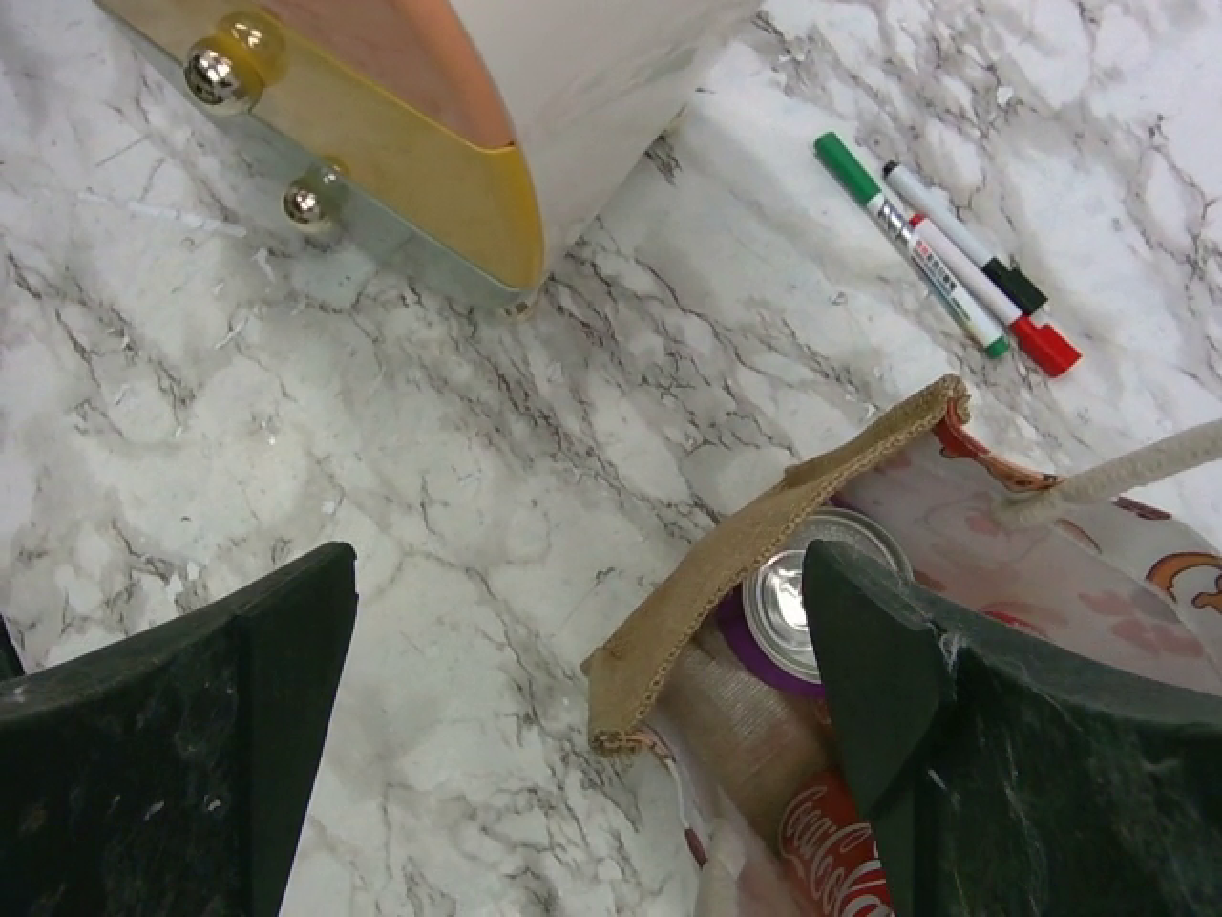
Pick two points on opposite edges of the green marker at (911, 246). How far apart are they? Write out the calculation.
Actual size ~ 14.2 cm
Edges: (818, 138), (1004, 353)
Size in the image = sqrt((1004 - 818)**2 + (353 - 138)**2) = 284 px
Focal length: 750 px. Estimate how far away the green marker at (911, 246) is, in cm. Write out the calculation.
Distance = focal length * actual size / size in the image = 750 * 14.2 / 284 = 37.5 cm
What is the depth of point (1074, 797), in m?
0.065
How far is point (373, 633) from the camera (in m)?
0.337
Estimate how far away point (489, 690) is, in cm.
33.3
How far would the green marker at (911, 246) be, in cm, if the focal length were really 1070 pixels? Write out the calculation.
Distance = focal length * actual size / size in the image = 1070 * 14.2 / 284 = 53.5 cm
